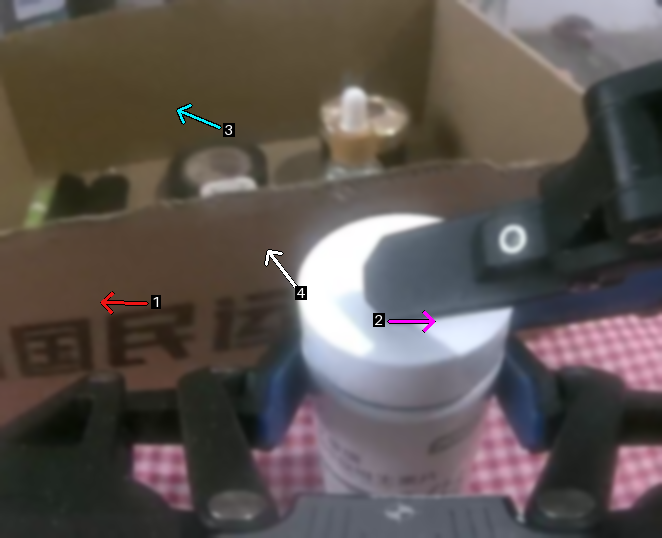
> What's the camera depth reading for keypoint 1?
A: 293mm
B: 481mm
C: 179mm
C
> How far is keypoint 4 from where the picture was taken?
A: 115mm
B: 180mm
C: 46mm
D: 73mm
B
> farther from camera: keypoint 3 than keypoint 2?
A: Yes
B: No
A
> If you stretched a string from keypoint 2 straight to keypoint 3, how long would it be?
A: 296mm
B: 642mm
A
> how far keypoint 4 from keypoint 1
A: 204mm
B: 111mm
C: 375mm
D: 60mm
D
